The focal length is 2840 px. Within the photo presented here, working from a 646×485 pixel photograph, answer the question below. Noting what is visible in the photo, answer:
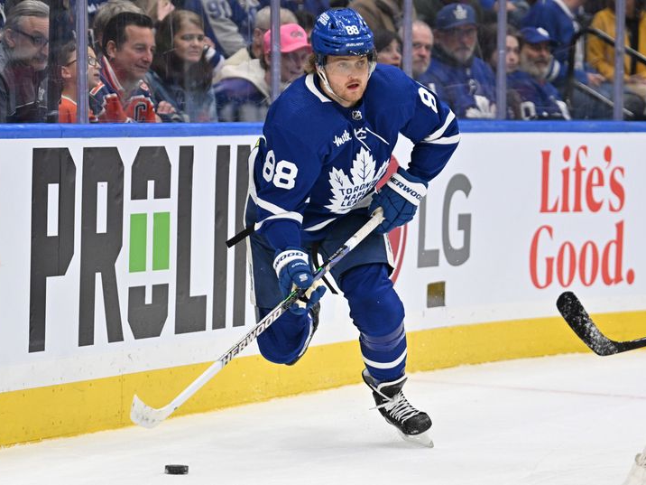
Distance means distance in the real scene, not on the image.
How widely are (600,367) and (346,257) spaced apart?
323cm

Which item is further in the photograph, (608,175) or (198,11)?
(608,175)

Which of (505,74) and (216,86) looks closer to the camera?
(216,86)

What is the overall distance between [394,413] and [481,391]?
1.93 meters

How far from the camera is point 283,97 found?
26.1ft

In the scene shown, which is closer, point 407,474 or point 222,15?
point 407,474

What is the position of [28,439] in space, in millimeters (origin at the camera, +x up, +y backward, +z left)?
(-572, -8272, 857)

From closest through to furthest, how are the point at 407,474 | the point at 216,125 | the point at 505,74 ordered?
the point at 407,474 → the point at 216,125 → the point at 505,74

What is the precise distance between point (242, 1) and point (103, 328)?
1.77 metres

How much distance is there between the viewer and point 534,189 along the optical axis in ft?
38.9

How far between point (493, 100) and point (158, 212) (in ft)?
10.5

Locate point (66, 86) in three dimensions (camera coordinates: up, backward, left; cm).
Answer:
(48, -875, 79)

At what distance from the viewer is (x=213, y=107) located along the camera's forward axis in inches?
388

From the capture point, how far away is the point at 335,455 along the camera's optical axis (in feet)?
26.9

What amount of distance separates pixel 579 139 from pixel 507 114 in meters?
0.32

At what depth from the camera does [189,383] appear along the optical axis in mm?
9304

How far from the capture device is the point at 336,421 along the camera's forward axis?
9.27 m

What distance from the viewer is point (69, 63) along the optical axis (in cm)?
875

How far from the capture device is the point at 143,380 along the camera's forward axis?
8983 millimetres

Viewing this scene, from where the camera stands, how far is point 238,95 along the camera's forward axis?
1007cm

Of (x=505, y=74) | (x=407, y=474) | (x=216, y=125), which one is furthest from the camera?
(x=505, y=74)

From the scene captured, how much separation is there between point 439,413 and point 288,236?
1.88m

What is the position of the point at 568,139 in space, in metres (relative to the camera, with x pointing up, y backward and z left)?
(0.43, -12.00, -1.04)
